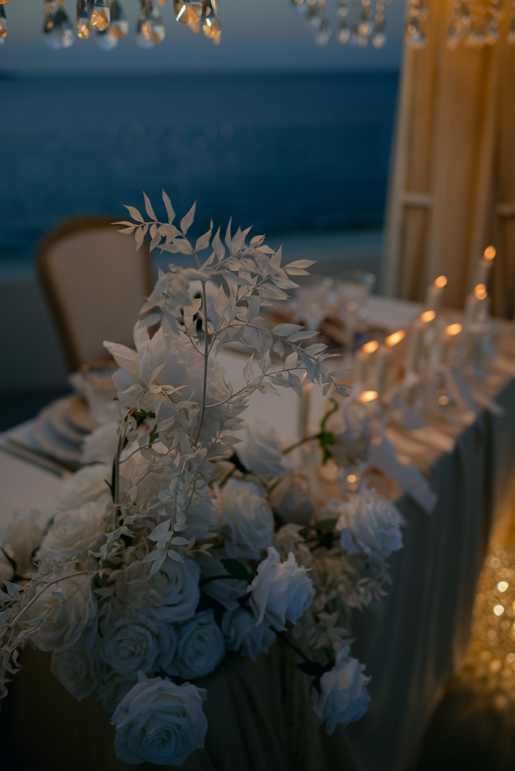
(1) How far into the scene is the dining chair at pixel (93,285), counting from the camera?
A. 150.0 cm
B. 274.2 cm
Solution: B. 274.2 cm
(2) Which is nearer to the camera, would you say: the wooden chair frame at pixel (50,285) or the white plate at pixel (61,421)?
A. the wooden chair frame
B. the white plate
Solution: B. the white plate
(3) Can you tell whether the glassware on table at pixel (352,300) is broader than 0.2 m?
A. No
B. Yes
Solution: A. No
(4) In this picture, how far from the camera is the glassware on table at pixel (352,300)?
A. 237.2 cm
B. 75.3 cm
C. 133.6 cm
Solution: A. 237.2 cm
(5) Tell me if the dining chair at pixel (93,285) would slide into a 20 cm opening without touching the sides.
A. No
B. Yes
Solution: A. No
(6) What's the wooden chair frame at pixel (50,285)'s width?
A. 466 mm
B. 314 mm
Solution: A. 466 mm
